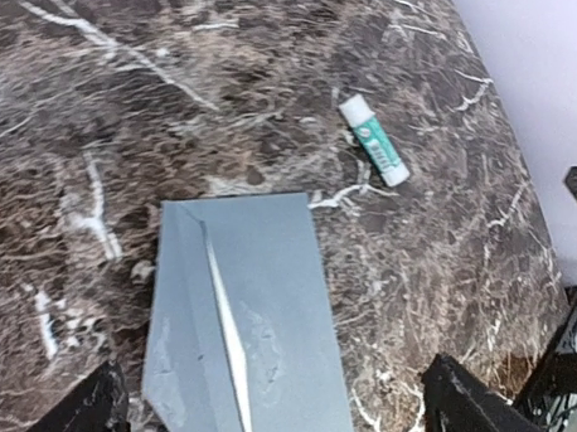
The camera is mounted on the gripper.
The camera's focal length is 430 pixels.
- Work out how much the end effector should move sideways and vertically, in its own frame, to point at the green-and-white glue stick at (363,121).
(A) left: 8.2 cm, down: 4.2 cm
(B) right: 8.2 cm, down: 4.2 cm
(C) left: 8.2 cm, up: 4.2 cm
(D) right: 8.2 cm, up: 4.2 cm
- B
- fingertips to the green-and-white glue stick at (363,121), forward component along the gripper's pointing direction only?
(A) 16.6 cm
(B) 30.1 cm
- B
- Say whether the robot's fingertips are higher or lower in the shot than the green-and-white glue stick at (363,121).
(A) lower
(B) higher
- A
